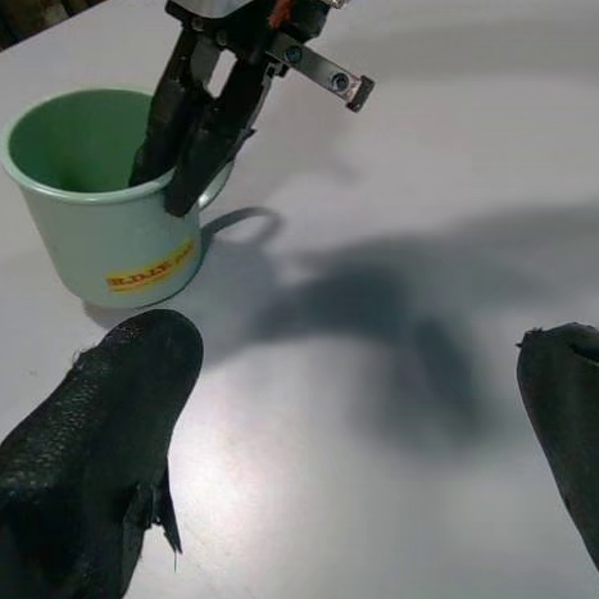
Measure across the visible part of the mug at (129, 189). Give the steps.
Real size ≈ 10.5 cm
Edges: (79, 90), (180, 289)
Size in pixels = √((180 - 79)² + (289 - 90)²) = 223 px
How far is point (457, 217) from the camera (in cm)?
29.9
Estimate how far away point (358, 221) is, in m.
0.304
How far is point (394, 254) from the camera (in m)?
0.284
